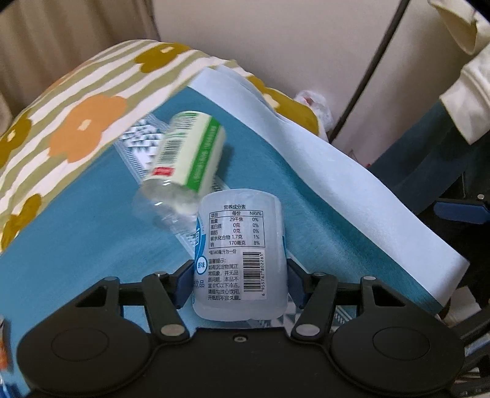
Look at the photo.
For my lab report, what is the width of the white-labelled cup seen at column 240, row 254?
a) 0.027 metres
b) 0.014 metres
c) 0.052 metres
c)
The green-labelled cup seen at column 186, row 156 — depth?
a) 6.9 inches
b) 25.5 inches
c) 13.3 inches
a)
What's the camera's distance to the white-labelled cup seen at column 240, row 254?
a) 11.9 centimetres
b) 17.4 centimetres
a)
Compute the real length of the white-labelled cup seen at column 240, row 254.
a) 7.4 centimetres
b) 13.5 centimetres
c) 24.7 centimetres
a)
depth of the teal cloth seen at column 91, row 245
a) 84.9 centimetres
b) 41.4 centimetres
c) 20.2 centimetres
c)
